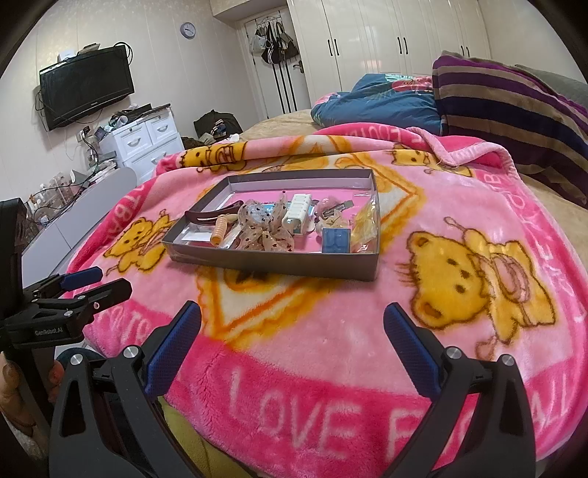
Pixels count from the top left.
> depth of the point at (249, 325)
21.7 centimetres
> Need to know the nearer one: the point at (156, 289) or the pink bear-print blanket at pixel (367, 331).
the pink bear-print blanket at pixel (367, 331)
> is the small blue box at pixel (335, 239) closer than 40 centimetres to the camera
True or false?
true
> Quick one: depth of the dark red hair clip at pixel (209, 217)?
35.0 centimetres
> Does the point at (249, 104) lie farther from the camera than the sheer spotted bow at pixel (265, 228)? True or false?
true
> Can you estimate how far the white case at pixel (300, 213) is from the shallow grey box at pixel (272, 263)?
7.7 centimetres
